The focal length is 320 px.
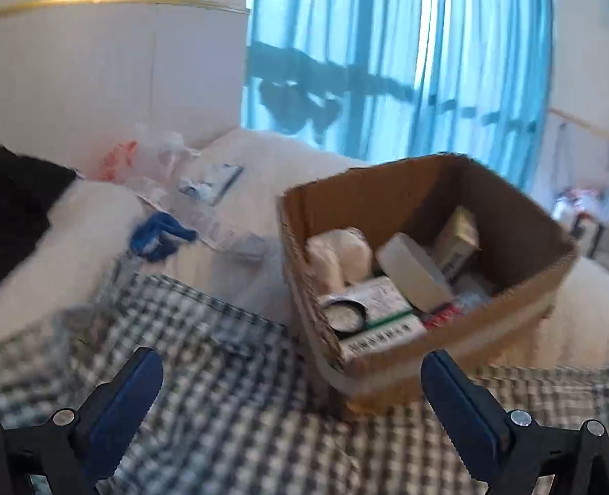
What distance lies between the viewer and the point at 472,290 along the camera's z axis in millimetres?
357

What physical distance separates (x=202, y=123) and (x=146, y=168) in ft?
1.015

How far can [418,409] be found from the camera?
258 millimetres

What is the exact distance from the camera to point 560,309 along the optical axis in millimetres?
308

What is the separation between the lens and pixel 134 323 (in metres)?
0.295

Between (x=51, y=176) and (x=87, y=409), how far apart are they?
1.581 feet

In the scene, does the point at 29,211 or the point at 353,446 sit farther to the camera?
the point at 29,211

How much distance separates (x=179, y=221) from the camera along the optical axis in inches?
19.46

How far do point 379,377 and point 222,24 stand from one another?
0.966 meters

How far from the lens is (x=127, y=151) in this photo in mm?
568

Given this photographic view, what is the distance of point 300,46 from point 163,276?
3.519 ft

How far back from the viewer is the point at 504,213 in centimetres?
32.3

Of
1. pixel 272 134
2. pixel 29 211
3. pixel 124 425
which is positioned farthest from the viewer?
pixel 272 134

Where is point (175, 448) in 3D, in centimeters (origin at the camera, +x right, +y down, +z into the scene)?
(-10.1, 15.8, 19.7)

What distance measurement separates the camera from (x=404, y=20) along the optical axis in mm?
1514

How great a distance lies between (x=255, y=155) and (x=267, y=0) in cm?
66.3

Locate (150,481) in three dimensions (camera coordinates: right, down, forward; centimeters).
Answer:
(-10.3, 15.8, 15.1)

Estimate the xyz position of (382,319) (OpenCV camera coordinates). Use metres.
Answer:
(0.061, 0.056, 0.236)

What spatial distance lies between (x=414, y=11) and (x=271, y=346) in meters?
2.144

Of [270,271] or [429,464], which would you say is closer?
[429,464]

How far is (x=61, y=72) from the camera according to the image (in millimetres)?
462

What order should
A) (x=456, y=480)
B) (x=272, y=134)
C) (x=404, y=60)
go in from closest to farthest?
1. (x=456, y=480)
2. (x=272, y=134)
3. (x=404, y=60)

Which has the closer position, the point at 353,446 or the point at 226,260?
the point at 353,446
